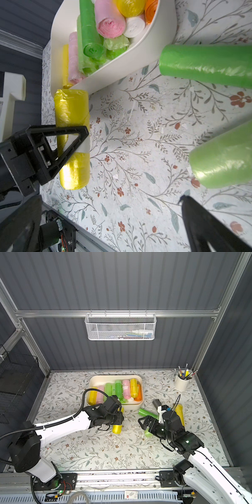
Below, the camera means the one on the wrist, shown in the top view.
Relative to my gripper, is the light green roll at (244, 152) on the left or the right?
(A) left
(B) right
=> (B) right
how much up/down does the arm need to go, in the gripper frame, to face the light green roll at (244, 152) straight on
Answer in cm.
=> Up by 0.6 centimeters.
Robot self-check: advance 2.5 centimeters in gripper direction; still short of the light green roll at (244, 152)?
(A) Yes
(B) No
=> (A) Yes
